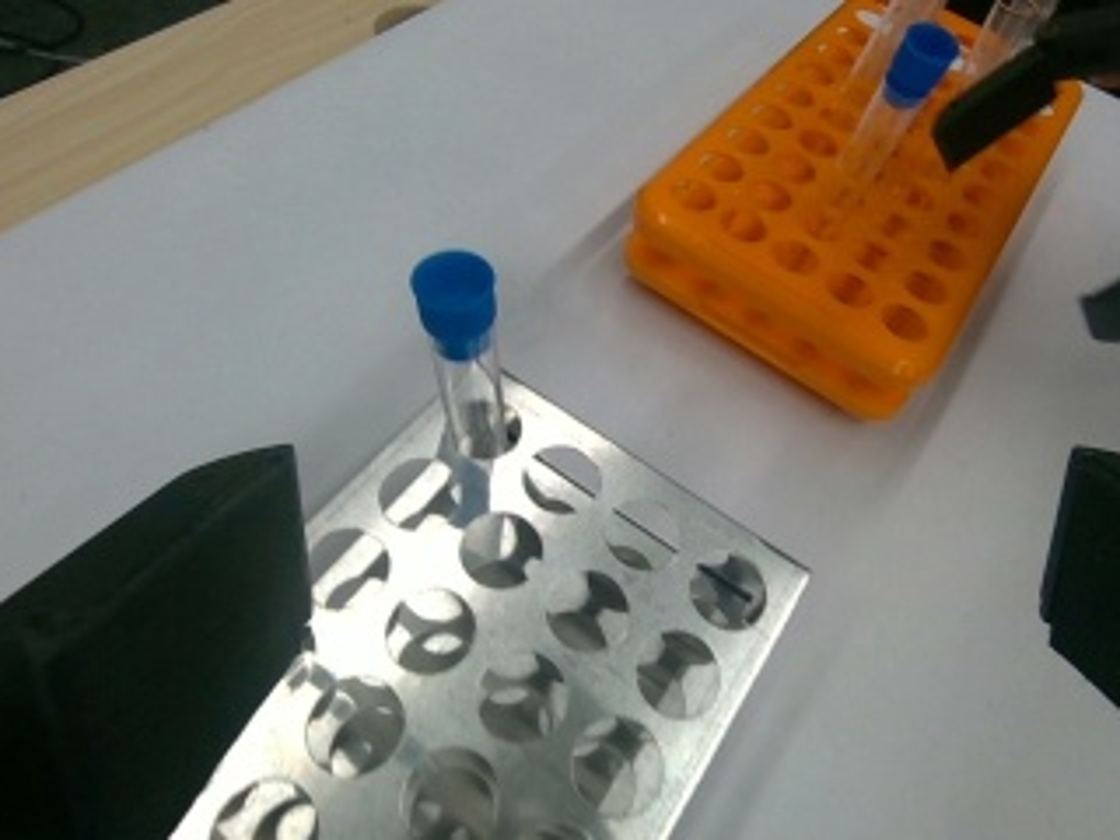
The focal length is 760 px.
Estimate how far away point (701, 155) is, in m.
0.296
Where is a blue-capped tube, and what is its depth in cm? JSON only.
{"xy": [453, 281], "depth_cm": 14.9}
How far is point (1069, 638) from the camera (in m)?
0.084
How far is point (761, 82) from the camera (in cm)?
32.9
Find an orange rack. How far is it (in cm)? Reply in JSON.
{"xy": [845, 295], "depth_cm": 28.2}
